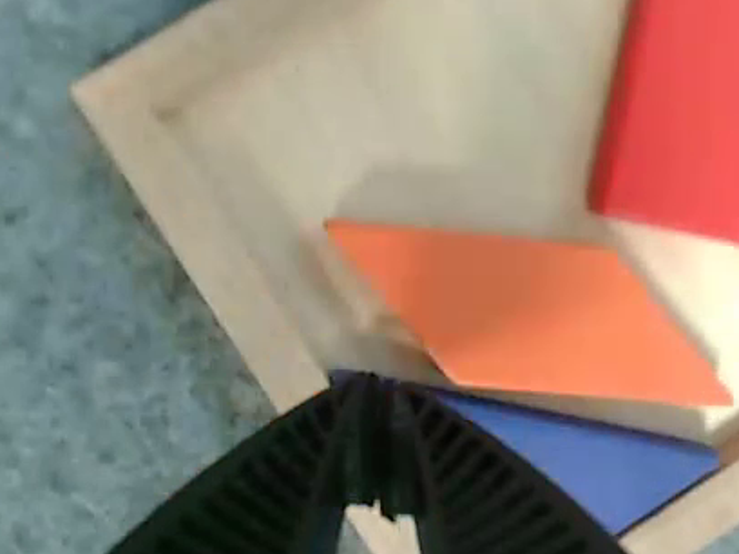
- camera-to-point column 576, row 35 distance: 13.8 centimeters.
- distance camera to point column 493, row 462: 10.3 centimeters.
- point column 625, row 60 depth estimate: 13.4 centimeters.
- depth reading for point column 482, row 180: 13.9 centimeters.
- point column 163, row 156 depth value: 13.2 centimeters.
